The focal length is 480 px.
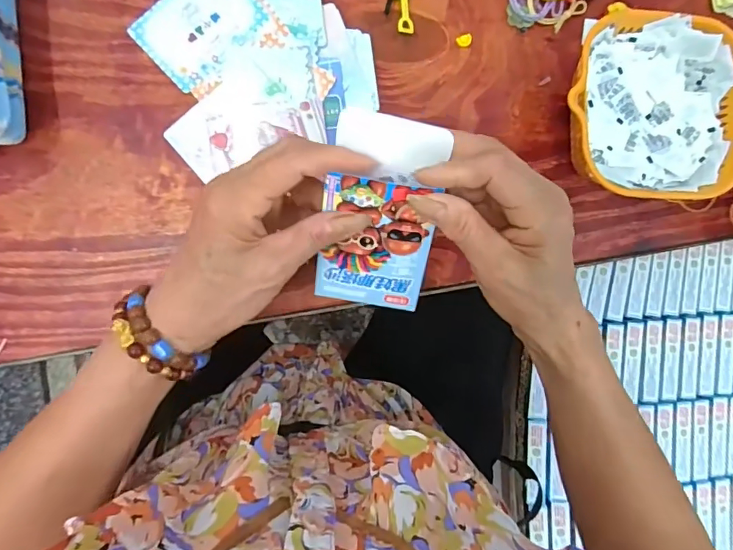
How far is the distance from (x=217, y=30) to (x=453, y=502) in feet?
1.171

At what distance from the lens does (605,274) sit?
0.505m

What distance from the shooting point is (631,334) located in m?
0.508

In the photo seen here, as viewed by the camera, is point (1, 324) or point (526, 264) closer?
point (526, 264)

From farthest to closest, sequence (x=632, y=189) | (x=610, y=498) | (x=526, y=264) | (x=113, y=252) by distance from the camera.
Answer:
(x=113, y=252)
(x=632, y=189)
(x=610, y=498)
(x=526, y=264)

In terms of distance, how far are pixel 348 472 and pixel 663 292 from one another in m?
0.416

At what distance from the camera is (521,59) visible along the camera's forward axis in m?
0.387

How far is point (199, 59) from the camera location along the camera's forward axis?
36.2 cm

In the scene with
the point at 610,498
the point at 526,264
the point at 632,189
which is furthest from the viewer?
the point at 632,189

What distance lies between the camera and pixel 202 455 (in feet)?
0.921

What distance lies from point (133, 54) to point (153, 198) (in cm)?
10.8

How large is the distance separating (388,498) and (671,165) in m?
0.325

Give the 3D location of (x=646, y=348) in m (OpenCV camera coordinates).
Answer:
(0.310, 0.081, 0.510)

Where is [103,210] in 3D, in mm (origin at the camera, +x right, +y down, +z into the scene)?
(-194, -48, 366)

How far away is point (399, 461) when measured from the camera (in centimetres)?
25.8

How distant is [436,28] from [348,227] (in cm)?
21.9

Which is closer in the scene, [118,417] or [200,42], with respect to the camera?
[118,417]

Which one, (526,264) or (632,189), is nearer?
(526,264)

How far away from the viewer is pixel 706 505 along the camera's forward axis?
532mm

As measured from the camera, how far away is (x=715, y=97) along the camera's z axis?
0.356 meters

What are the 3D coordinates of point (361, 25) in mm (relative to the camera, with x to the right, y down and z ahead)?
(-4, -198, 370)

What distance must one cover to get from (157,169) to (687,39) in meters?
0.416

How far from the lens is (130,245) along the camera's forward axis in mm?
370
